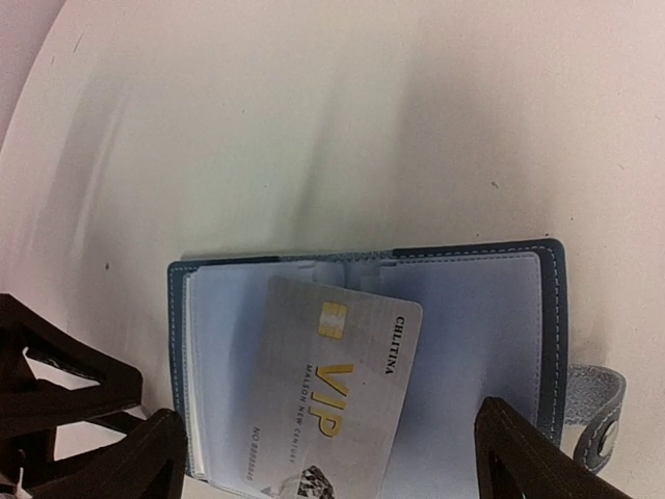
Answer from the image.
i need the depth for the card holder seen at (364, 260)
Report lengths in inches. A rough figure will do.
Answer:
5 inches
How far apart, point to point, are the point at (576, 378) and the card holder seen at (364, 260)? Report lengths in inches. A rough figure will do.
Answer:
3 inches
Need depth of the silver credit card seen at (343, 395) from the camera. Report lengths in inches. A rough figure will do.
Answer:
4 inches
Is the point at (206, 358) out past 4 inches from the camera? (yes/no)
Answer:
yes
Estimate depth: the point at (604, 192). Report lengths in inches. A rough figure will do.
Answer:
4 inches
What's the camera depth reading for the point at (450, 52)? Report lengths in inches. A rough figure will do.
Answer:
5 inches
